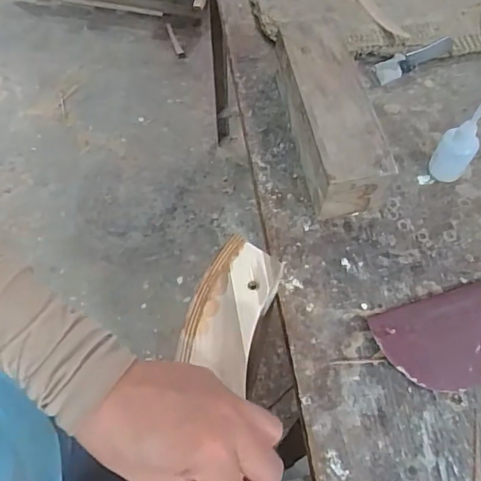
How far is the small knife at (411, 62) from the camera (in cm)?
56.4
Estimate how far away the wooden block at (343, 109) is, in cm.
48.9
